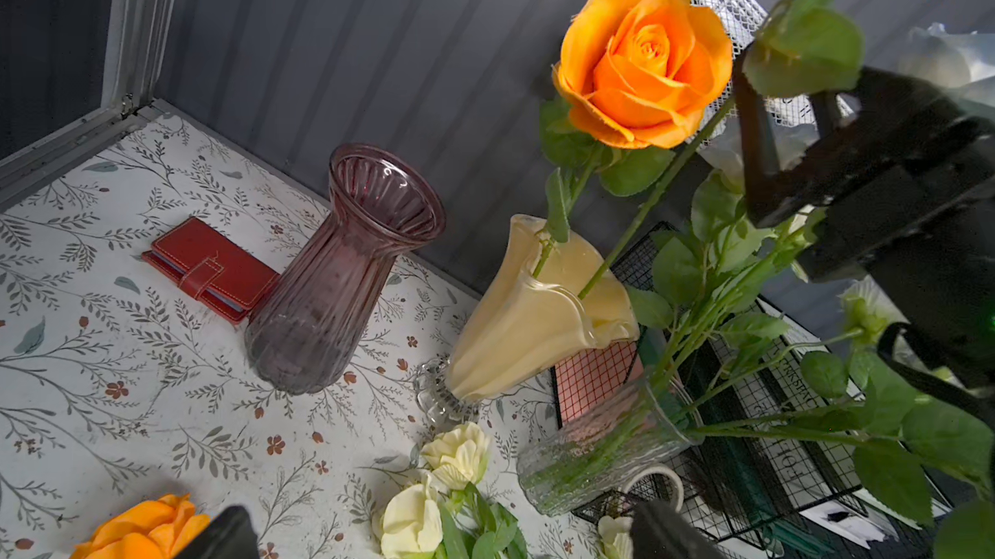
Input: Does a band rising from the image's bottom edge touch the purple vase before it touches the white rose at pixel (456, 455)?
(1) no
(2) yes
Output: (1)
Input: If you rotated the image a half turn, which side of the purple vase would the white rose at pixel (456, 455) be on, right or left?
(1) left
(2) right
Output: (1)
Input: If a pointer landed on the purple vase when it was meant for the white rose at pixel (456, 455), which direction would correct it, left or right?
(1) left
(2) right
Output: (2)
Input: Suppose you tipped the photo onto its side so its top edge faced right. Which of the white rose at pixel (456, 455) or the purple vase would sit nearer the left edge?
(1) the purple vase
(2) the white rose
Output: (2)
